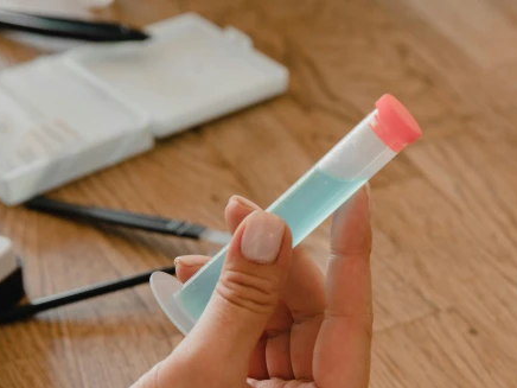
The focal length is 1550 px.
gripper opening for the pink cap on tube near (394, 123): 1.8cm
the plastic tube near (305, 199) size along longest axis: 10.8cm
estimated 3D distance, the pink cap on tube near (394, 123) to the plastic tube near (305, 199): 4.4cm
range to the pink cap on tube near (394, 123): 52.0cm
